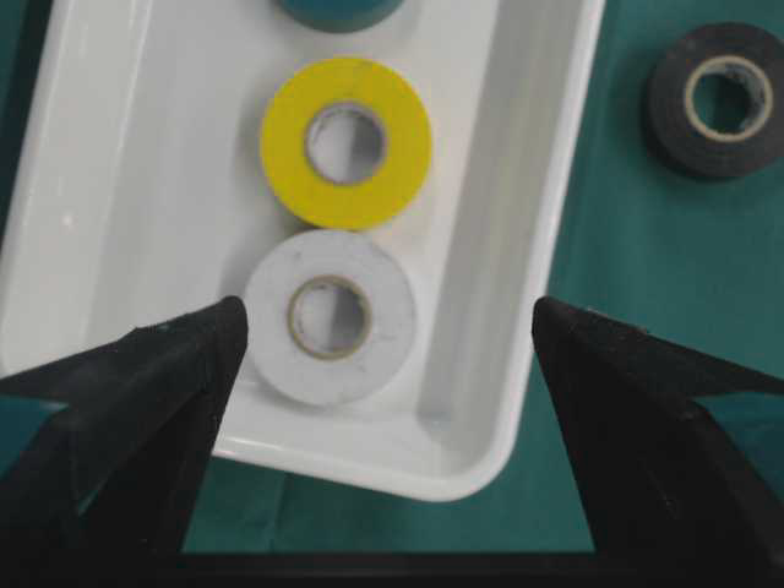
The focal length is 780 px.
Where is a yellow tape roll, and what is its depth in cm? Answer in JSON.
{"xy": [341, 82], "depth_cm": 33.7}
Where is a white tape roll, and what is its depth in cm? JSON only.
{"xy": [327, 297], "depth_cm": 36.0}
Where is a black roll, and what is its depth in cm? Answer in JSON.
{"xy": [739, 52], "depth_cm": 33.4}
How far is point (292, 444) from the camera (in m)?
0.33
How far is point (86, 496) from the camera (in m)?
0.10
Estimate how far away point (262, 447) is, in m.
0.32
